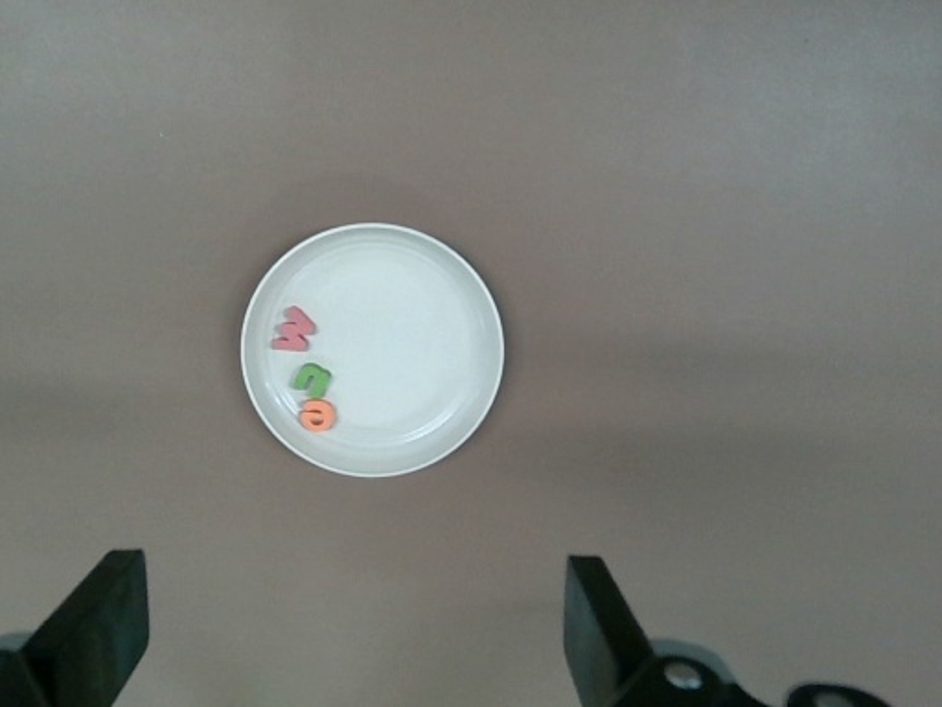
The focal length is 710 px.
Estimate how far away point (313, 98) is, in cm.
52.4
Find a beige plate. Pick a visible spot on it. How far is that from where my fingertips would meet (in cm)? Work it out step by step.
Where the fingertips would meet: at (362, 571), depth ≈ 16.4 cm
Beige plate: at (413, 339), depth ≈ 55.8 cm
Ahead = object depth - fingertip depth = 55.8 - 16.4 = 39.4 cm
Right of the fingertips ≈ 1.4 cm
Down from the fingertips ≈ -3.8 cm
Total distance = sqrt(ahead^2 + right^2 + down^2) = sqrt(39.4^2 + 1.4^2 + (-3.8)^2) = 39.6 cm
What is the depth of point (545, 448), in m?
0.581
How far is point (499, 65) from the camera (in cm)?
52.2
